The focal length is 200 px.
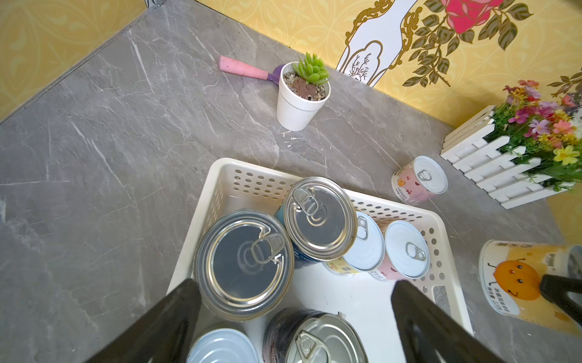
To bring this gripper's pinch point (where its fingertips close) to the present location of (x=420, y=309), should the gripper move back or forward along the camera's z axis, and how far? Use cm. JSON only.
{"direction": "back", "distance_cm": 2.0}

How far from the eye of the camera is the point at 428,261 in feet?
0.96

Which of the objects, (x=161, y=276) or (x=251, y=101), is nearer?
(x=161, y=276)

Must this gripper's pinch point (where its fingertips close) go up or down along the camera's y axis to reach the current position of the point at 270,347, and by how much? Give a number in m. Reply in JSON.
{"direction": "down", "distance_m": 0.113}

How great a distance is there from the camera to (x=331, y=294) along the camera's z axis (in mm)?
291

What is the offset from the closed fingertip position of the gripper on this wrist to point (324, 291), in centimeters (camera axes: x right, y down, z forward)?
(4.5, 10.4, 19.5)

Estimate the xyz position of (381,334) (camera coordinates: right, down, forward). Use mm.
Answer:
(126, 211, 289)

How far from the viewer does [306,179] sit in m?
0.23

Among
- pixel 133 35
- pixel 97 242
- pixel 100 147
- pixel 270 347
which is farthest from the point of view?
pixel 133 35

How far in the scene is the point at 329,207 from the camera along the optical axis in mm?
227

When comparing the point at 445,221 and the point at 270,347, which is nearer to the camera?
the point at 270,347

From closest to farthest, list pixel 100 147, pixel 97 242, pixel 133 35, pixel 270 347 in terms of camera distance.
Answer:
pixel 270 347 → pixel 97 242 → pixel 100 147 → pixel 133 35

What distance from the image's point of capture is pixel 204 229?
0.701 ft

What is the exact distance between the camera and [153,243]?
0.840 ft

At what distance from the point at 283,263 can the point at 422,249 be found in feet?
0.75

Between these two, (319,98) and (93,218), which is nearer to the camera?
(93,218)

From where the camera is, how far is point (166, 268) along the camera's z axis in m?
0.25

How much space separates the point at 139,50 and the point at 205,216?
1.208 ft

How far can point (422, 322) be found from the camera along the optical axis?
7.5 cm

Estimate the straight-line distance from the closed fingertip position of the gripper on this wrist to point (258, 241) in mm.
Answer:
100

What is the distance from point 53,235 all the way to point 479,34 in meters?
0.81

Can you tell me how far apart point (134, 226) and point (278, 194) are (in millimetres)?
188

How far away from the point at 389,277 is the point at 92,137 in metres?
0.47

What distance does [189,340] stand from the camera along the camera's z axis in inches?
3.65

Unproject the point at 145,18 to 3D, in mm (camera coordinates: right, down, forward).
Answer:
(-307, -309, 423)

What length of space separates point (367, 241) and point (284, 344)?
159mm

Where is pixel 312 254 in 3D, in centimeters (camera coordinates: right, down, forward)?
(1.9, 7.2, 19.6)
